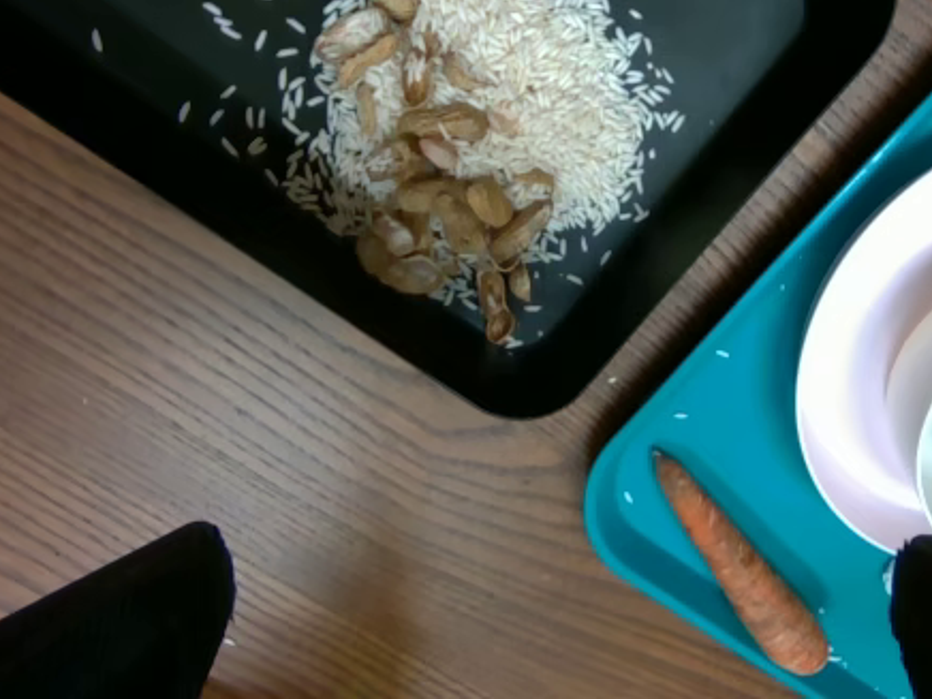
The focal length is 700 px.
| L/R of the black tray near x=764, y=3 w.r.t. gripper | right |
| TCP approach offset of the black tray | 18.4 cm |
| wrist cam up-down from the tool axis to the black tray | up 6.4 cm |
